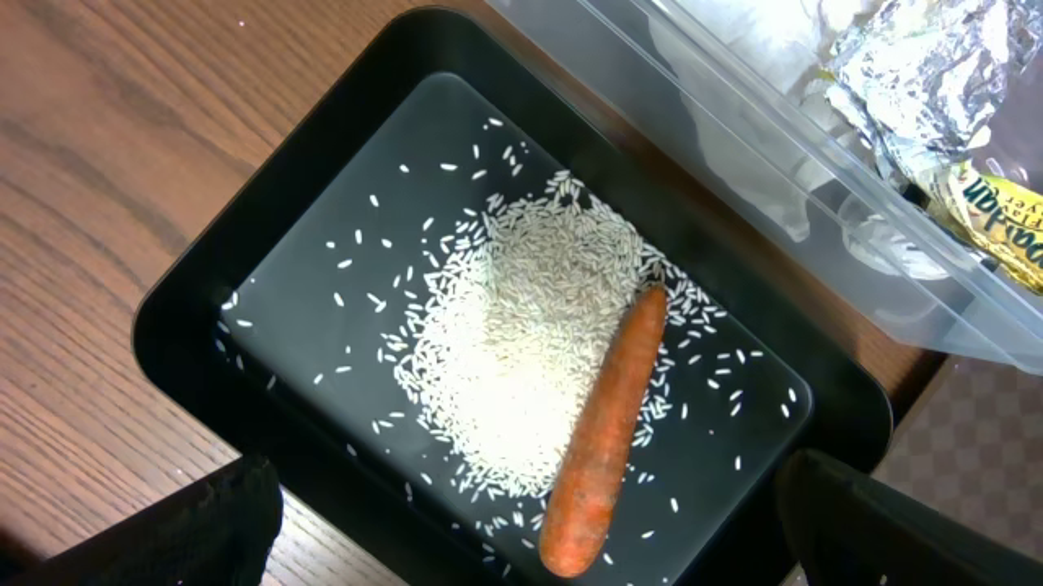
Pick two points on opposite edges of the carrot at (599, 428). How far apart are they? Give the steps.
Actual size ≈ 2.4 cm
Opposite edges: (577, 422), (630, 437)
Size in pixels = √((630 − 577)² + (437 − 422)²) = 55 px
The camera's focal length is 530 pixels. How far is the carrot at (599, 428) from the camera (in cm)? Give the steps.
Depth = focal length × actual size ÷ size in pixels = 530 × 2.4 ÷ 55 = 23.1 cm
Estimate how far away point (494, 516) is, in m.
0.247
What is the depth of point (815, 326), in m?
0.230
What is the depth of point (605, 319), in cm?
24.6
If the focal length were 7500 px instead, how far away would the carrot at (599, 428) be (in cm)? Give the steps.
Depth = focal length × actual size ÷ size in pixels = 7500 × 2.4 ÷ 55 = 327.3 cm
